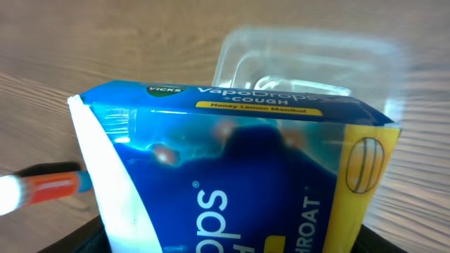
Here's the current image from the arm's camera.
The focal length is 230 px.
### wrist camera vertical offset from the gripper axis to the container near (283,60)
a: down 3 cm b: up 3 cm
b

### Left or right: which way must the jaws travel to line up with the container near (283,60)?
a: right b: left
a

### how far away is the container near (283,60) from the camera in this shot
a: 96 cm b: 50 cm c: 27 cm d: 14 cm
c

